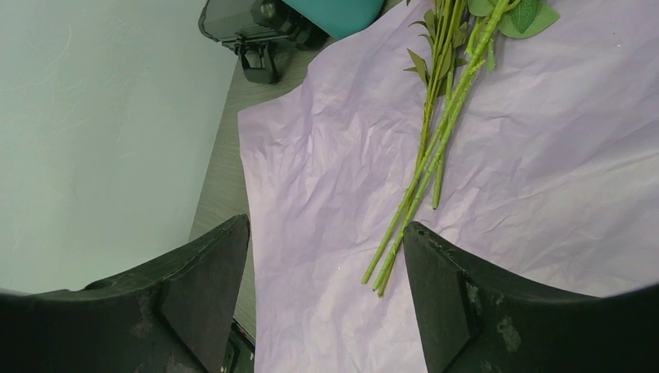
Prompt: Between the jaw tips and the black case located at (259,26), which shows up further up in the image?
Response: the black case located at (259,26)

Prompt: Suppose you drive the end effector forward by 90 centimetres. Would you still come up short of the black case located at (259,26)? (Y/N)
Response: N

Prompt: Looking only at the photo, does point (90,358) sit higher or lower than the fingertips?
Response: lower

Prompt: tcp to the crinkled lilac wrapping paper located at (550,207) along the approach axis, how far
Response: 5.1 centimetres

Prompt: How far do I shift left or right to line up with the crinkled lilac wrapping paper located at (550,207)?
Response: 15.1 centimetres to the right

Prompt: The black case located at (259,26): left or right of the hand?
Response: left

